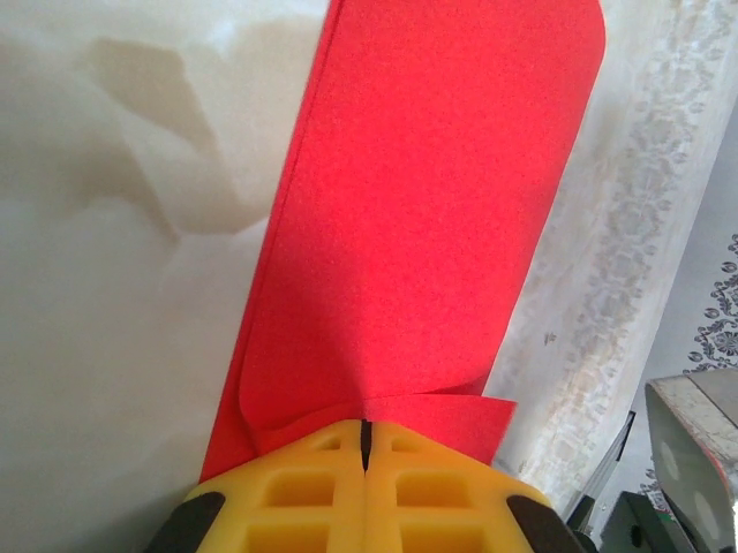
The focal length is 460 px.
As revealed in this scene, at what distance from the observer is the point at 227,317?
6.2 cm

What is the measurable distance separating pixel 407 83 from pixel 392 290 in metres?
0.04

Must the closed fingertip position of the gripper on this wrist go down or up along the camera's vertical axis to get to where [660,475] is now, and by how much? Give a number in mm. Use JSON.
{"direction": "down", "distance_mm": 22}

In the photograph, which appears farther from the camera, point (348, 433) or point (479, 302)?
point (479, 302)

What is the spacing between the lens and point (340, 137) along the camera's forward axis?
0.07 metres

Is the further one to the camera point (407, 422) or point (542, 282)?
point (542, 282)

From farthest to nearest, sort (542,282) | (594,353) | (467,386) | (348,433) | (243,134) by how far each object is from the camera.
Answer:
(594,353)
(542,282)
(467,386)
(348,433)
(243,134)

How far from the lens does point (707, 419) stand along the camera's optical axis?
105 mm

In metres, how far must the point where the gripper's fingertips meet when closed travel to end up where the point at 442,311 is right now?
0.04

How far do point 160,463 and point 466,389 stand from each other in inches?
3.68

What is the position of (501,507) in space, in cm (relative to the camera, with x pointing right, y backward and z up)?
(1.9, -6.1, -3.1)

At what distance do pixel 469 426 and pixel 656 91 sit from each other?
17.9cm

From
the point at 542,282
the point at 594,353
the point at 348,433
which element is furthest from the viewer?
the point at 594,353

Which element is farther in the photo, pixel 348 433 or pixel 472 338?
pixel 472 338

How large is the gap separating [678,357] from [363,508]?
25.76 inches

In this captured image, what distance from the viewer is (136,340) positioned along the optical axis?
2.10 inches

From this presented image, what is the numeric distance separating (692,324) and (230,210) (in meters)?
0.66

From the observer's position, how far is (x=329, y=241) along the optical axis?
0.07 metres

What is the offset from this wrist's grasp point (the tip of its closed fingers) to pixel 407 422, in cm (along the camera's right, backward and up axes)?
(1.0, -1.6, 0.0)

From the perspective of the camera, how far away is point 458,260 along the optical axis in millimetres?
107

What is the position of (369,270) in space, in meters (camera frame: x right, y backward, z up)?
(0.001, -0.083, 0.002)

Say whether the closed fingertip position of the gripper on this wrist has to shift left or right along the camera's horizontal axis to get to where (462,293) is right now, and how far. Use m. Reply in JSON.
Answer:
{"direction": "right", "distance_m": 0.025}

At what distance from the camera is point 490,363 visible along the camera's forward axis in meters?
0.14

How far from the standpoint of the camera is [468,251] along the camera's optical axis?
10.9cm

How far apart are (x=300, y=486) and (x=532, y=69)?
0.10 meters

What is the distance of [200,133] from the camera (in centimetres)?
5.2

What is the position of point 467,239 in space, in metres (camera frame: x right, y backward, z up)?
(0.025, -0.107, 0.010)
